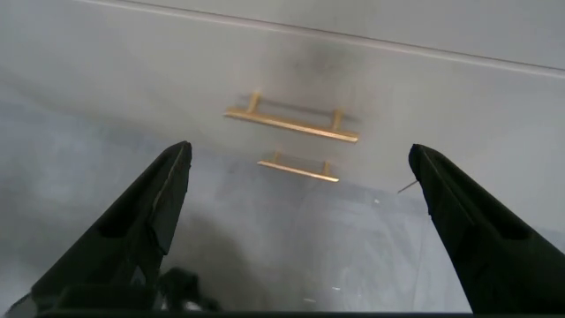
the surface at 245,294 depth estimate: 0.679 metres
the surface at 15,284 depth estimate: 0.744 metres
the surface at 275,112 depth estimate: 0.358 metres
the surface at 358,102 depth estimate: 0.281 metres
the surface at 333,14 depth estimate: 0.187 metres
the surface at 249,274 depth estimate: 0.691 metres
